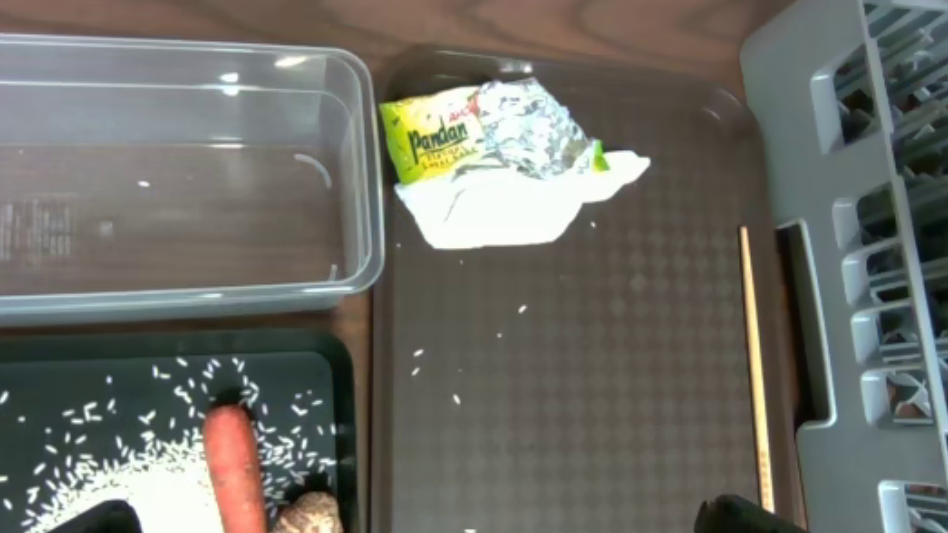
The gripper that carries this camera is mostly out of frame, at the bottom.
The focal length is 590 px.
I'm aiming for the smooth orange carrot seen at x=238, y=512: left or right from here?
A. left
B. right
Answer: A
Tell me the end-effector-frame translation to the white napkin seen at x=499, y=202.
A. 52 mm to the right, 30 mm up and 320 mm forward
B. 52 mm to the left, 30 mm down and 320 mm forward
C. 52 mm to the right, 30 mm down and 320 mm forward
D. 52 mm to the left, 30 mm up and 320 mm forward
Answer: C
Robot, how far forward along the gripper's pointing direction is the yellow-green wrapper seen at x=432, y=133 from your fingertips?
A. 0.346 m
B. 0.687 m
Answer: A
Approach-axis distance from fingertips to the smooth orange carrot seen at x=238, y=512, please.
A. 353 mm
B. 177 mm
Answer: B
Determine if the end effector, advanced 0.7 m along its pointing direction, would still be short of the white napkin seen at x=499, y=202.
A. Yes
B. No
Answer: B
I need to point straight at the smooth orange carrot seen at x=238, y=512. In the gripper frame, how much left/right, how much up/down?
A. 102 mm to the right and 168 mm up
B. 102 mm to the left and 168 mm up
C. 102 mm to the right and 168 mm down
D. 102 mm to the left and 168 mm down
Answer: D
